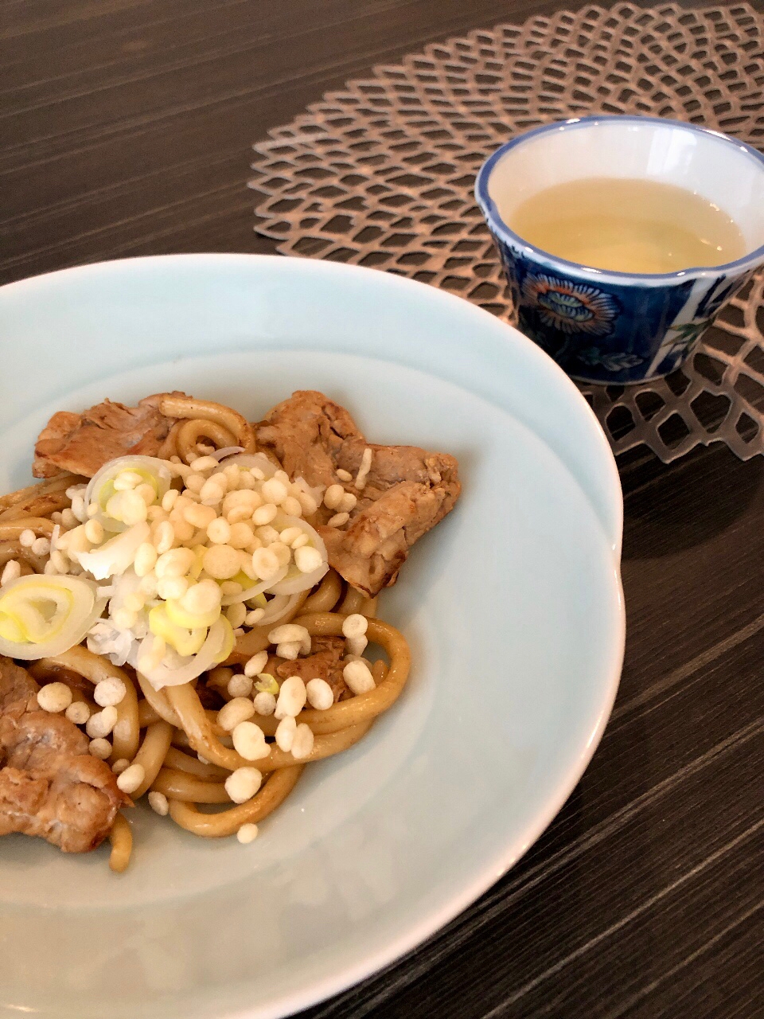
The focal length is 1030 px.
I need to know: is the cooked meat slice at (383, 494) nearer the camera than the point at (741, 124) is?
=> yes
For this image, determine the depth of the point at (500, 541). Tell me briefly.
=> The point at (500, 541) sits 30.9 cm from the camera.
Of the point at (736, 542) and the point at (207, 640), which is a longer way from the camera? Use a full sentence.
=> From the camera's viewpoint, the farther of the point at (736, 542) and the point at (207, 640) is the point at (736, 542).
